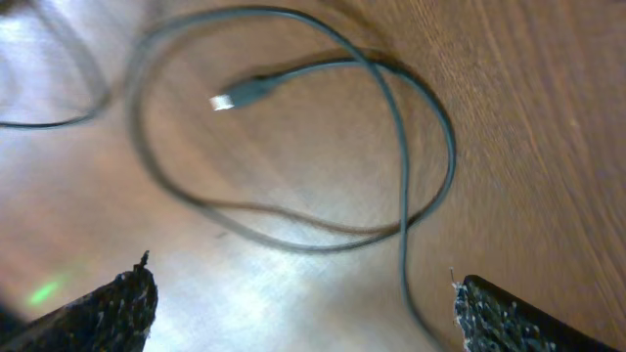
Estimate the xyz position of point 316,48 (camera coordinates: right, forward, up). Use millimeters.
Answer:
(2, 172, 70)

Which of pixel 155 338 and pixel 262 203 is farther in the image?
pixel 155 338

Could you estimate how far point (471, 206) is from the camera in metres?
0.201

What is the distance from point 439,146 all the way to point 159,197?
0.195 metres

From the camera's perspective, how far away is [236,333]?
0.291m

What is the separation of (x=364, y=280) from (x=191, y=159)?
15.3 cm

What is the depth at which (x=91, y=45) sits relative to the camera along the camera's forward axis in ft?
0.616

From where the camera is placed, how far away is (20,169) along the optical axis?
0.238 metres

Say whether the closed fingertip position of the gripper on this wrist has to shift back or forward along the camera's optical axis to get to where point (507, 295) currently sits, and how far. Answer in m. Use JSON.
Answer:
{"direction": "back", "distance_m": 0.018}

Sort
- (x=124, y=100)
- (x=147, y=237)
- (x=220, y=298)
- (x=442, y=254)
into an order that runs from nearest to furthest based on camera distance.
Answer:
1. (x=124, y=100)
2. (x=442, y=254)
3. (x=147, y=237)
4. (x=220, y=298)

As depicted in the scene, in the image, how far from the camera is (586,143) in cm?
17.5

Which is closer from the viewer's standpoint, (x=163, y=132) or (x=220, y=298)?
(x=163, y=132)

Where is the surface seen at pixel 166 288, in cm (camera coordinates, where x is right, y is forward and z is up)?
(-12.8, 27.6, -9.8)

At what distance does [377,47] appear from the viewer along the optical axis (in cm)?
16.8

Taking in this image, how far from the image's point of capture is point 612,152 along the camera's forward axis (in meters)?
0.175

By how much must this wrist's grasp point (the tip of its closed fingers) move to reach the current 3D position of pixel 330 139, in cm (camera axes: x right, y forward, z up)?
(1.1, 9.9, 5.6)

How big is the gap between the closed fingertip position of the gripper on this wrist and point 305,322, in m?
0.197

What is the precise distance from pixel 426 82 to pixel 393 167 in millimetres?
53

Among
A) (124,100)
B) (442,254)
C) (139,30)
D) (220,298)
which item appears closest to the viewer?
(139,30)

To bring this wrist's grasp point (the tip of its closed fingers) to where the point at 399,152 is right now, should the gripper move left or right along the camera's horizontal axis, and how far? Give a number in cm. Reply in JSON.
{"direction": "right", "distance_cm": 5.3}

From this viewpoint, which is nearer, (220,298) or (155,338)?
(220,298)

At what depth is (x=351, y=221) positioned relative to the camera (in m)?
0.219

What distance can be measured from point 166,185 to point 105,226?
7.6 centimetres

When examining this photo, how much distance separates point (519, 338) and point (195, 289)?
25.7cm

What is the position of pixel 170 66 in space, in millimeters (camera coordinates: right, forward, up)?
(-85, 187, 65)

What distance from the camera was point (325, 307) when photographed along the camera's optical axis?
259 millimetres

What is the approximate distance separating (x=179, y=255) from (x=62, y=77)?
148mm
